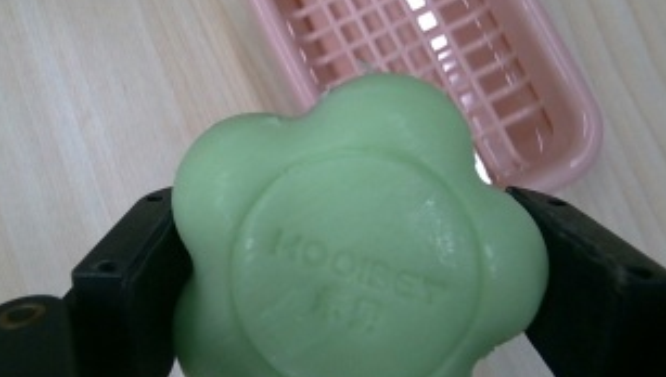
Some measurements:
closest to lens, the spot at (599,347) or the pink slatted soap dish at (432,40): The spot at (599,347)
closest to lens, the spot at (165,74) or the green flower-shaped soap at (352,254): The green flower-shaped soap at (352,254)
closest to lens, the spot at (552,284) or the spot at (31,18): The spot at (552,284)
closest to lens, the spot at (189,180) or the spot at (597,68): The spot at (189,180)
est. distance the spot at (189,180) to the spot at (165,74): 13 centimetres
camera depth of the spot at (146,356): 7 centimetres
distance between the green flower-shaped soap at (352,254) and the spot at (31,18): 19 centimetres
